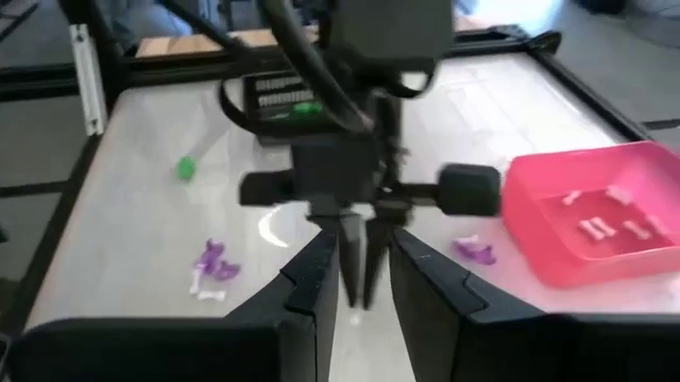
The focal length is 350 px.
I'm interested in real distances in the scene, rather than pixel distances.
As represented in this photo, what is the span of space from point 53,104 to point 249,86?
1.075ft

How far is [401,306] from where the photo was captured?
0.302 ft

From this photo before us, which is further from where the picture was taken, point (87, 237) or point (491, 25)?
point (491, 25)

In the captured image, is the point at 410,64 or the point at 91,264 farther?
the point at 91,264

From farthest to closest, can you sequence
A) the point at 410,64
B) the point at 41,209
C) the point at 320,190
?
the point at 41,209 > the point at 320,190 > the point at 410,64

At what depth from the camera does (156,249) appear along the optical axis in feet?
1.167

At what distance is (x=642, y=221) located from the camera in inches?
14.98

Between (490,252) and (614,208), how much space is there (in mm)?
171

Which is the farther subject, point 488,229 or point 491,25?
point 491,25

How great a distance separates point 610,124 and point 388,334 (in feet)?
1.527

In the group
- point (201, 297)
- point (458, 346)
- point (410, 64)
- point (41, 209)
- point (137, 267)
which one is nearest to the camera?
point (458, 346)

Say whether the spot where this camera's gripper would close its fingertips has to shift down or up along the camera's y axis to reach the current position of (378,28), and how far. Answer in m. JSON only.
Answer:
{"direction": "up", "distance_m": 0.097}

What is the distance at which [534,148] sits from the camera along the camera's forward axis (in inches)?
18.49

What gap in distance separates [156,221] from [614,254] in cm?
48.7

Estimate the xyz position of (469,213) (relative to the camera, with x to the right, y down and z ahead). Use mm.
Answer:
(81, 16, 215)

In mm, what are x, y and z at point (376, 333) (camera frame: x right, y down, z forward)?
(34, 126, 301)

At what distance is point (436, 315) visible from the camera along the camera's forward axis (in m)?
0.071

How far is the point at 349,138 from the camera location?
185 millimetres

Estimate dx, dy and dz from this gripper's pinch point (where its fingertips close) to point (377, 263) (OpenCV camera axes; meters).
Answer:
(0.018, 0.035, 0.140)

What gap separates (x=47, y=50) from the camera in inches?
83.70

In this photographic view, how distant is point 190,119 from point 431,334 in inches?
20.25

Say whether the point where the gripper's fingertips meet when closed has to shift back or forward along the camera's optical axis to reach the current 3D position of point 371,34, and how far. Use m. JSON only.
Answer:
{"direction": "forward", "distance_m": 0.060}

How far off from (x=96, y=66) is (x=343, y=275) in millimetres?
487

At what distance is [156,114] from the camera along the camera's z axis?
51.8 cm

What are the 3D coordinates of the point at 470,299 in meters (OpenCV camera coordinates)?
(0.025, 0.021, 0.065)

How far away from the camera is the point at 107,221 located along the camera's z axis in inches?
15.00

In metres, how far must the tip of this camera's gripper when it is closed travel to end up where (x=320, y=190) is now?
0.095
